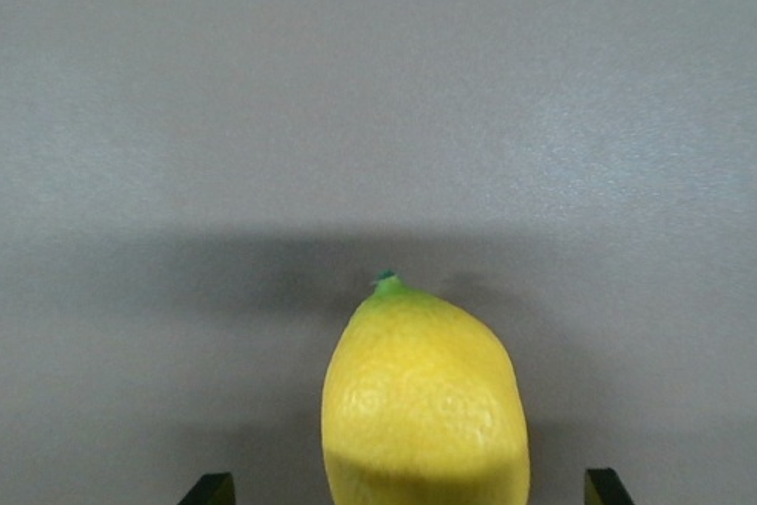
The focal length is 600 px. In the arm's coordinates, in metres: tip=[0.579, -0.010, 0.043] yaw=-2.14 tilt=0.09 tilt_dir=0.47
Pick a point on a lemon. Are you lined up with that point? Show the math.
Lemon: pixel (423, 429)
Going straight down, the gripper lands at: (411, 479)
Error right in the picture ~ 0.005 m
Error up in the picture ~ 0.018 m
Picture right, in the arm's axes = (cos(yaw), sin(yaw)) = (cos(-2.14), sin(-2.14)) = (-0.539, -0.842)
Picture up, in the arm's axes = (-sin(yaw), cos(yaw)) = (0.842, -0.539)
Move = error right * picture right + error up * picture up = 0.005 * (-0.539, -0.842) + 0.018 * (0.842, -0.539) = (0.012, -0.014) m
Target = tip + move = (0.579, -0.010) + (0.012, -0.014) = (0.591, -0.024) m
Distance to move = sqrt(0.012**2 + (-0.014)**2) = 0.018 m
Lined up (within 0.02 m)? 0.018 < 0.02, so yes
